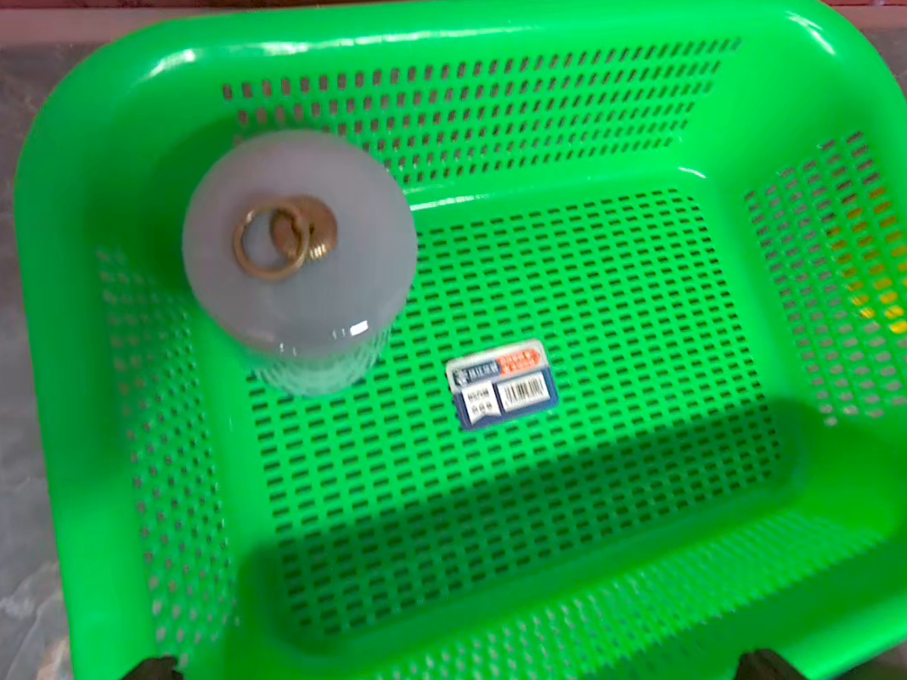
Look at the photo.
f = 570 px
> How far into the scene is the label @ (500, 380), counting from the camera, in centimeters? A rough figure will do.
I'd say 30 cm.
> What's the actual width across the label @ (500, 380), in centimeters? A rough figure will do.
Probably around 4 cm.
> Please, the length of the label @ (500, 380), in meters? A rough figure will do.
Around 0.05 m, longest side.
